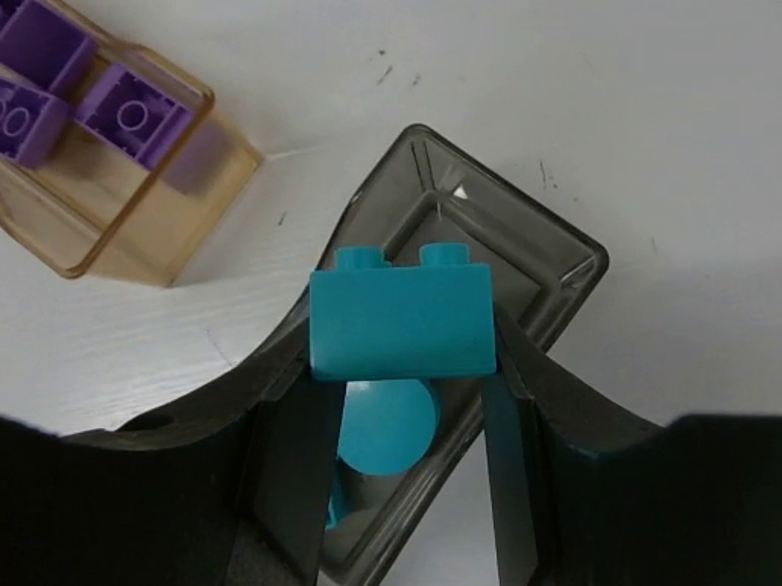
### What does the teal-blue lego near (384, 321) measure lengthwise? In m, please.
0.03m.

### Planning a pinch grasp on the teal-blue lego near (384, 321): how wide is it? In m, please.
0.02m.

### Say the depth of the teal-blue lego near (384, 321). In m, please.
0.10m.

